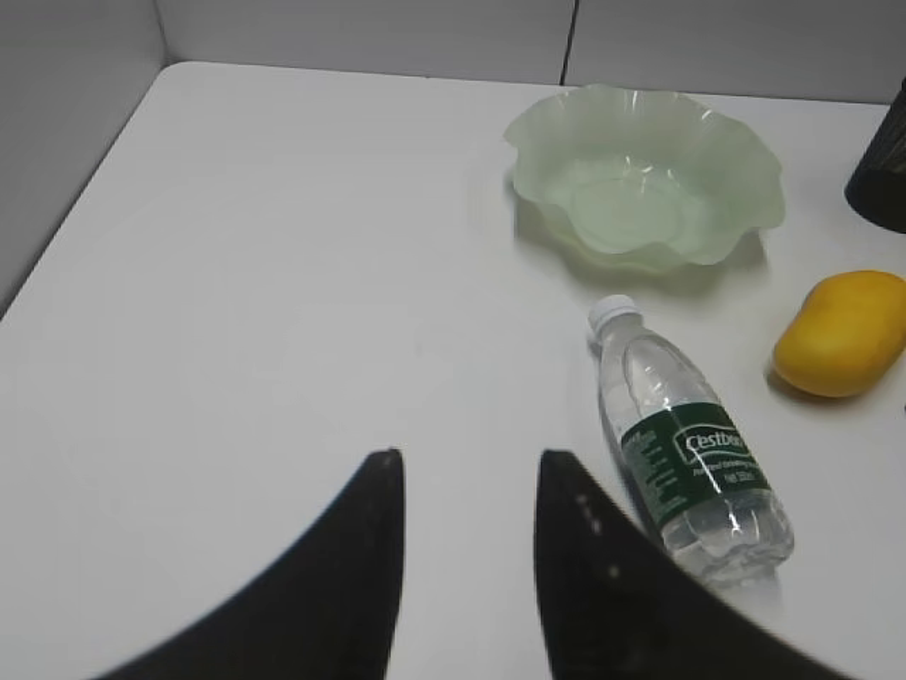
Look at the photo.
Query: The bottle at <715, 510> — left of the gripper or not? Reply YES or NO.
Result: NO
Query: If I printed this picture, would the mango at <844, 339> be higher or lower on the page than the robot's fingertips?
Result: Higher
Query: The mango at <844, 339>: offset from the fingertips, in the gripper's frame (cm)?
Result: Right 22.9 cm, then down 9.1 cm, then forward 28.6 cm
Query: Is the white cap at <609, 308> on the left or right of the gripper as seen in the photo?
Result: Right
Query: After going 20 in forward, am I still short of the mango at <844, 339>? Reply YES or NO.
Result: NO
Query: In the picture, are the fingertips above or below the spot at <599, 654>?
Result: Above
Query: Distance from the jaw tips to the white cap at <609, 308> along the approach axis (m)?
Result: 0.322 m
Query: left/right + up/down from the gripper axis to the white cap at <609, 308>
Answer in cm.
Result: Right 9.7 cm, then down 8.5 cm
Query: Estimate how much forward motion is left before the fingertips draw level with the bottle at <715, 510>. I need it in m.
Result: 0.185 m
